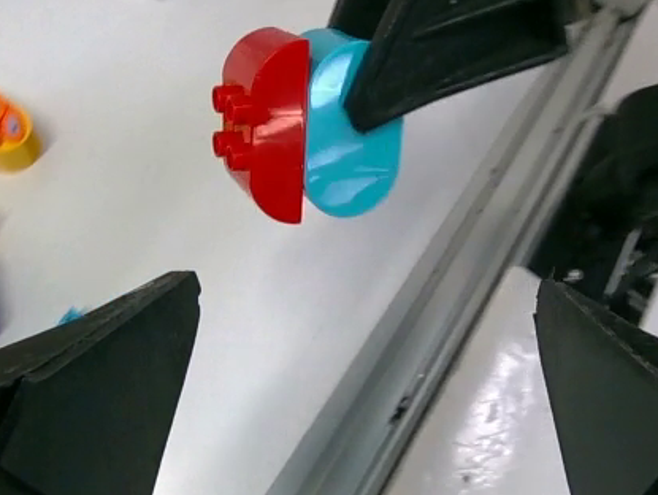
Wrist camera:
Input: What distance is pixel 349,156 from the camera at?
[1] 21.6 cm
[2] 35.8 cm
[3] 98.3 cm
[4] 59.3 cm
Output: [1] 21.6 cm
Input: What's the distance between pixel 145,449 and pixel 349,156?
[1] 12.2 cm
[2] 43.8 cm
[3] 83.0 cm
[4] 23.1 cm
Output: [1] 12.2 cm
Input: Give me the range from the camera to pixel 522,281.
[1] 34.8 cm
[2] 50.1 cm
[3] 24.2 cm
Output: [2] 50.1 cm
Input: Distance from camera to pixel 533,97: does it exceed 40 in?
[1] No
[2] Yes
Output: [1] No
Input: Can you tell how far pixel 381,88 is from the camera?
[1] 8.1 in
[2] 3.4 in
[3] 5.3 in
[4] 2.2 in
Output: [1] 8.1 in
